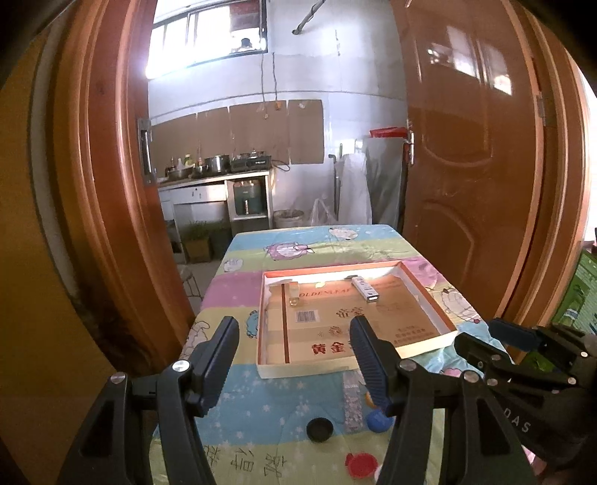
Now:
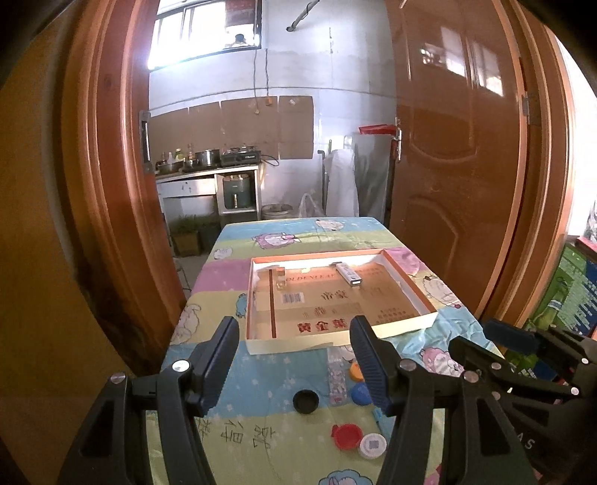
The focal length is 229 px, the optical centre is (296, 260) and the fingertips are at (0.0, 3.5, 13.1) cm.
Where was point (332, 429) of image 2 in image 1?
[346, 458]
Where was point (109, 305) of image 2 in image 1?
[111, 326]
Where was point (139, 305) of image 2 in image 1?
[143, 325]
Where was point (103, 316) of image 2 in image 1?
[105, 337]
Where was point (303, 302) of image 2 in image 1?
[318, 321]
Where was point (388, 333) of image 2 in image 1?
[407, 354]
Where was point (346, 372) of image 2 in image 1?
[362, 399]
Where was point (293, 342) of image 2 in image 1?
[307, 365]
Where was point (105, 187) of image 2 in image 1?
[101, 199]
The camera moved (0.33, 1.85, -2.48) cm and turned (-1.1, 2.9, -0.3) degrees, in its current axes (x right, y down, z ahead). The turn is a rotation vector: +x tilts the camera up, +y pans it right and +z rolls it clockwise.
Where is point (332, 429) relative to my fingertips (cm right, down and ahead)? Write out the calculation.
In image 1: (346, 458)
Lens distortion: too large to triangulate
Depth ≈ 20.1 cm
Right of the camera ≈ 4.0 cm
Down from the camera ≈ 18.8 cm
From the fingertips = (right, down, depth) - fingertips = (4.0, 18.8, 20.1) - (0.0, 3.5, 13.1) = (4.0, 15.3, 7.0) cm
If I closed now, would that point be between the fingertips? no
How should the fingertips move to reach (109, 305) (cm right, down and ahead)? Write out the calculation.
In image 1: (111, 326)
Lens distortion: too large to triangulate
Depth ≈ 22.3 cm
Right of the camera ≈ -24.5 cm
Down from the camera ≈ 5.9 cm
From the fingertips = (right, down, depth) - fingertips = (-24.5, 5.9, 22.3) - (0.0, 3.5, 13.1) = (-24.5, 2.4, 9.2) cm
If I closed now, would that point be between the fingertips? no
